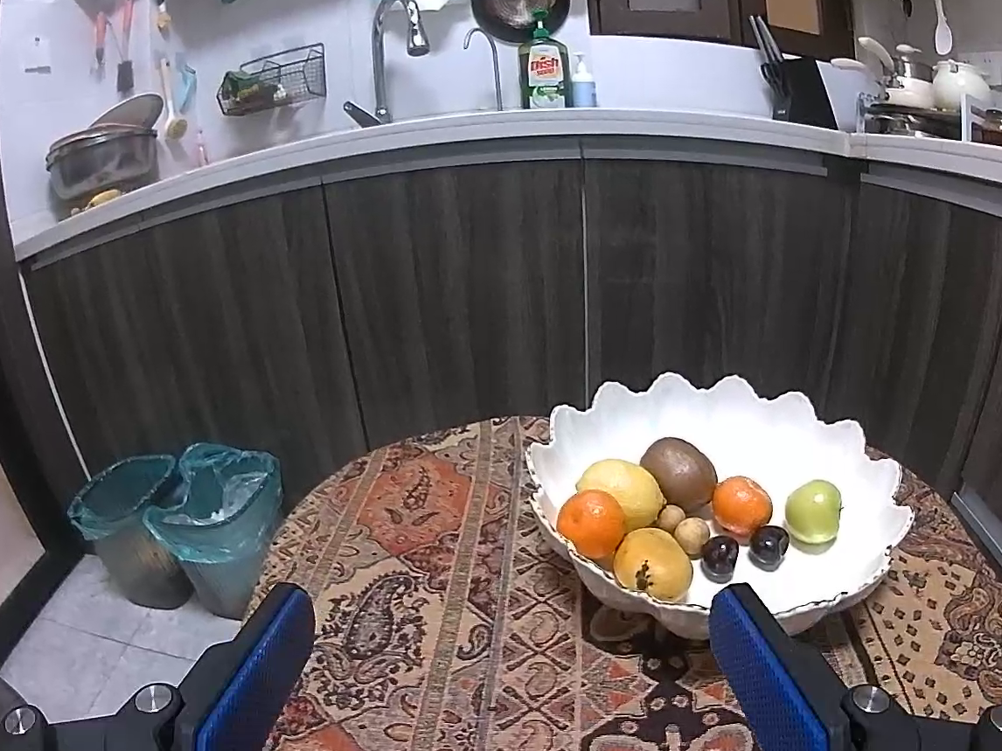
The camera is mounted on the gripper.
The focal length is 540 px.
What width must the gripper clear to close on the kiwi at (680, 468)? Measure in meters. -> 0.061 meters
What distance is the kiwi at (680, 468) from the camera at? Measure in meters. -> 0.389 meters
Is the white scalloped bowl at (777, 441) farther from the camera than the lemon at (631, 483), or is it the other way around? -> the white scalloped bowl
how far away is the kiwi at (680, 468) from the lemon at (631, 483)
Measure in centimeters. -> 4.7 centimeters
